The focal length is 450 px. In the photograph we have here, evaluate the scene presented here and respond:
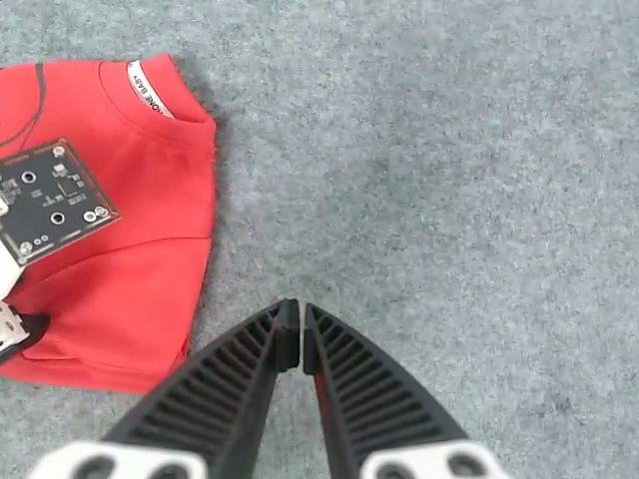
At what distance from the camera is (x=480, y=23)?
0.354 metres

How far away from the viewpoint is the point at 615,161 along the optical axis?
14.33 inches

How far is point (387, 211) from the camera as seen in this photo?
323 mm

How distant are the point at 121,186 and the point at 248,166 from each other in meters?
0.080

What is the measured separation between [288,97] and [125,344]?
0.192m

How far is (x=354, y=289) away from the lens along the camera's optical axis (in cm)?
31.3

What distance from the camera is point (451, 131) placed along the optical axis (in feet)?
1.112

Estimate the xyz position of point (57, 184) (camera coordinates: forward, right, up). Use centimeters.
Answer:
(17.2, -10.3, 2.1)

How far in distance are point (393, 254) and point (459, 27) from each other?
0.186 m

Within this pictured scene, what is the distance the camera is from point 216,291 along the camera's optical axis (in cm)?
29.5

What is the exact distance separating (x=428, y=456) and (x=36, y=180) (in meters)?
0.167

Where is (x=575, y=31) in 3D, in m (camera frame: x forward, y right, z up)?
(0.370, 0.202, 0.171)

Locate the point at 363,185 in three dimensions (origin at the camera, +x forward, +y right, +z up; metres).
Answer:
(0.321, 0.025, 0.039)

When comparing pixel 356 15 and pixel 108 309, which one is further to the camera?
pixel 356 15

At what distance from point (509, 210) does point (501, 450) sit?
0.174m

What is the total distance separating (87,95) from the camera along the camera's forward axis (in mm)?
273

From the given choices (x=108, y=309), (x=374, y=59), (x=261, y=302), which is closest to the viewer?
(x=108, y=309)

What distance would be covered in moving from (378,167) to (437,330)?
0.409 ft

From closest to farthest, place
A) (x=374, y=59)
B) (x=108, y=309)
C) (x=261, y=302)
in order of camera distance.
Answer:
(x=108, y=309) → (x=261, y=302) → (x=374, y=59)

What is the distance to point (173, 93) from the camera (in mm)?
277

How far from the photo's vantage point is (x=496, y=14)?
357 mm

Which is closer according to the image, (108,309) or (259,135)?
(108,309)
